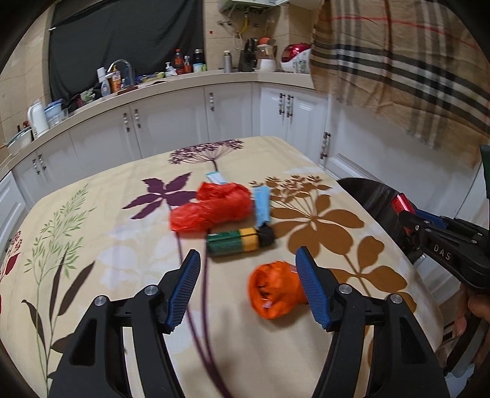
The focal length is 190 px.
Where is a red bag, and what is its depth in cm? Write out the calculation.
Location: (228, 202)
Opposite edges: (170, 217), (250, 192)
Size in the image = √((250 − 170)² + (217 − 192)²) = 84 px
Real size ≈ 9.8 cm
Depth = focal length × real size / size in the image = 190 × 9.8 / 84 = 22.2 cm
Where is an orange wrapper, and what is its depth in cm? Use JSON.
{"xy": [274, 285], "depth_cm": 12.6}
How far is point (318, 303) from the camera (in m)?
0.074
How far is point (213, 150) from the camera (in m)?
0.390
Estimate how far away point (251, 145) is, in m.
0.407
